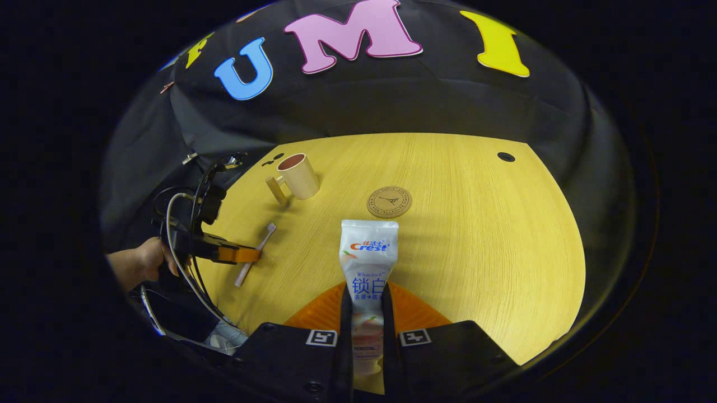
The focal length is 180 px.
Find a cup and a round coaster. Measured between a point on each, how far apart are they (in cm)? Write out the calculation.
Cup: pixel (297, 175), depth ~ 37.8 cm
Round coaster: pixel (389, 200), depth ~ 35.8 cm
Gap across the image ~ 20.9 cm
Depth gap = 37.8 - 35.8 = 2.0 cm
Straight-line distance = sqrt(gap across the image**2 + depth gap**2) = sqrt(20.9**2 + 2.0**2) = 21.0 cm
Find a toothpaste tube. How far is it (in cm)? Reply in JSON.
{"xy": [369, 237], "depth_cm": 13.2}
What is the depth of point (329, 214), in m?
0.369
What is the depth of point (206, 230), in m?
0.438
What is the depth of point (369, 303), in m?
0.109
